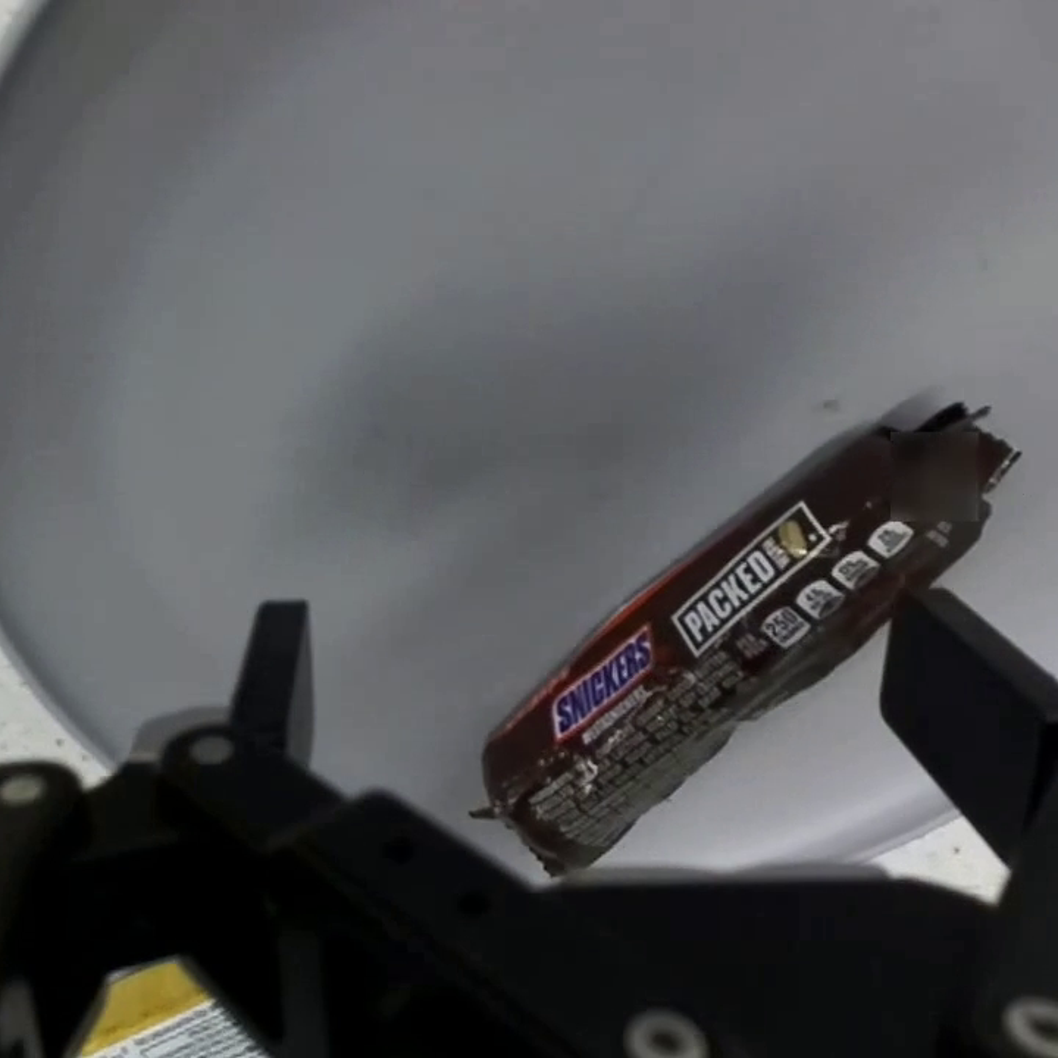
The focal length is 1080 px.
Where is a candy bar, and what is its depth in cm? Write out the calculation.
Position in the image: (741, 634)
Edge pixels: (500, 821), (985, 430)
Size in pixels = √((985 - 500)² + (821 - 430)²) = 623 px
Real size ≈ 12.9 cm
Distance = focal length × real size / size in pixels = 1080 × 12.9 / 623 = 22.4 cm
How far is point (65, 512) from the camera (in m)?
0.218
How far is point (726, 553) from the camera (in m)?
0.222
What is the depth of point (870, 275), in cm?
20.5
